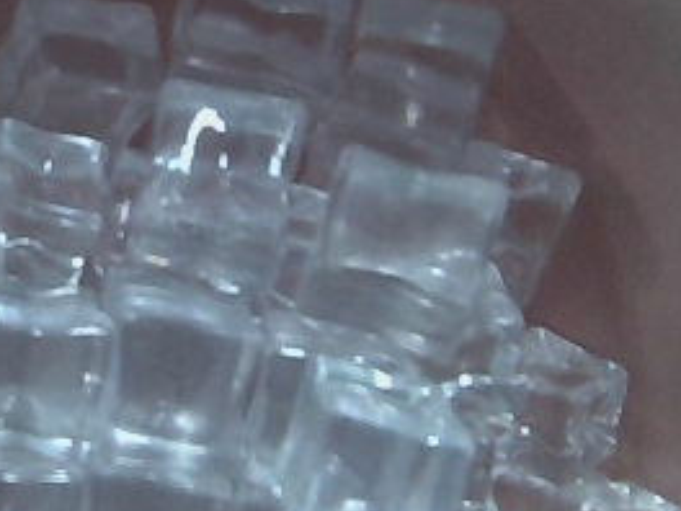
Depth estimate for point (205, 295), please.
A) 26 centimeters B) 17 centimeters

B) 17 centimeters

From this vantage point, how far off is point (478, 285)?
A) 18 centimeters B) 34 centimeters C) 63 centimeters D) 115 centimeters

A) 18 centimeters

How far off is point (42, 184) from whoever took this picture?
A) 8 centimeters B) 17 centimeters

B) 17 centimeters

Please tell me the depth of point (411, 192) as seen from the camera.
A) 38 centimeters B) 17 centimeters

B) 17 centimeters

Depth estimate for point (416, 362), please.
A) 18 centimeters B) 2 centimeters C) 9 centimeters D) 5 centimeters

A) 18 centimeters

